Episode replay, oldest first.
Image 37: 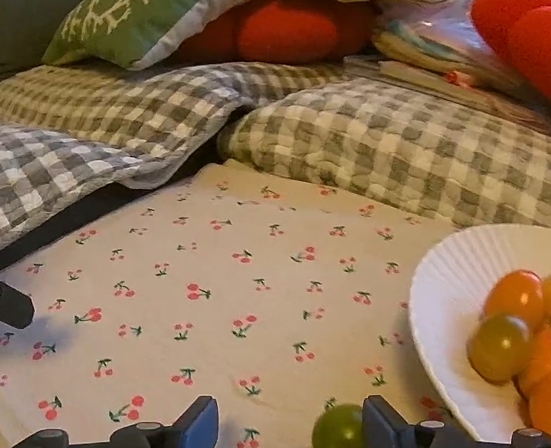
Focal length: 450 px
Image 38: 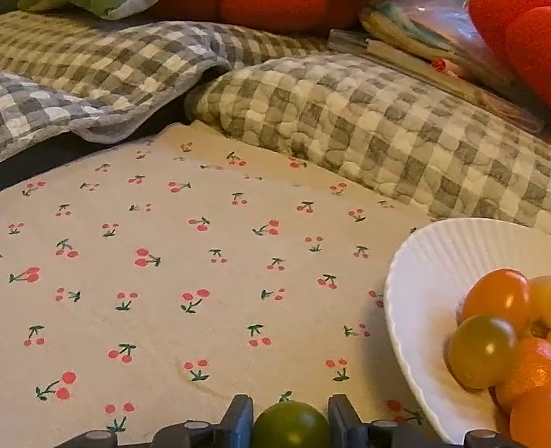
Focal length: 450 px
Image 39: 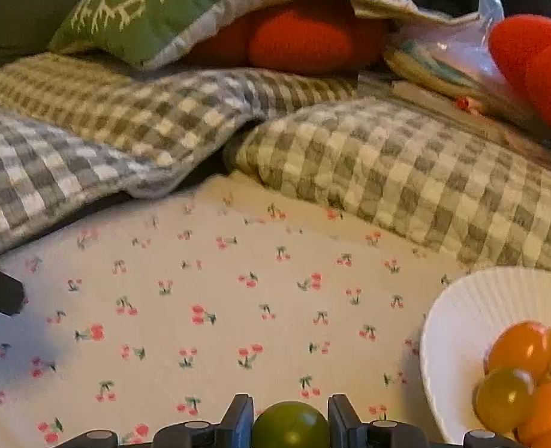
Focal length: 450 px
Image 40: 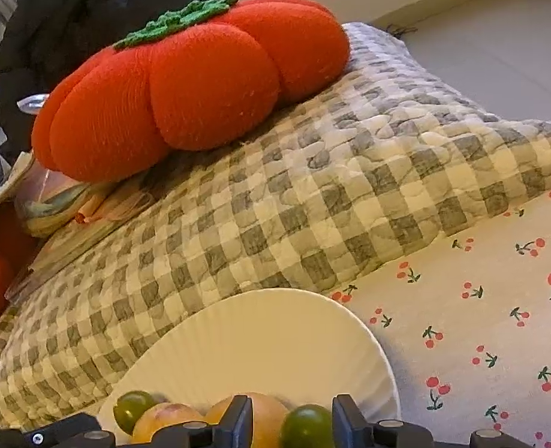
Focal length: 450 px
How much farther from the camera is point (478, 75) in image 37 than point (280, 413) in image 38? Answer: 37.7 centimeters
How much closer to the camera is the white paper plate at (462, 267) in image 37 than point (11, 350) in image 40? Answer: 16.2 centimeters
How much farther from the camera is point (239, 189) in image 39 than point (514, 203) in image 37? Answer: 9.2 centimeters
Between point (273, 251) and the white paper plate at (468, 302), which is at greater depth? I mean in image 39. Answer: point (273, 251)
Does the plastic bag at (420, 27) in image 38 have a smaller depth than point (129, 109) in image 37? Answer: no
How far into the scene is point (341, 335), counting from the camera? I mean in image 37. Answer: 23.3 centimeters
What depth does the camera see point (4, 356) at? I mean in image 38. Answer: 16.3 centimeters
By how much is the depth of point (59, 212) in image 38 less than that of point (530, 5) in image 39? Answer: 58.7 centimeters
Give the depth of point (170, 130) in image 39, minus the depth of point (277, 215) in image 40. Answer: 8.8 centimeters
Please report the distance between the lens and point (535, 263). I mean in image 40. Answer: 21.5 centimeters
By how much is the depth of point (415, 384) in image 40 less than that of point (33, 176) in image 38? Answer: 8.4 centimeters
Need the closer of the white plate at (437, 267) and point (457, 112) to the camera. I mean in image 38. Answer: the white plate at (437, 267)
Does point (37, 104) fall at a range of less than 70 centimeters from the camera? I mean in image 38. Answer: yes
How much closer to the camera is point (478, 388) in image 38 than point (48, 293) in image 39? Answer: 9.7 centimeters
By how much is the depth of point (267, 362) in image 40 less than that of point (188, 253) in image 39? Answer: 7.6 centimeters
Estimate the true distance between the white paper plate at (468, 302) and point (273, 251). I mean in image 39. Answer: 14.1 centimeters
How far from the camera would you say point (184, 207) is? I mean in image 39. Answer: 36.1 centimeters
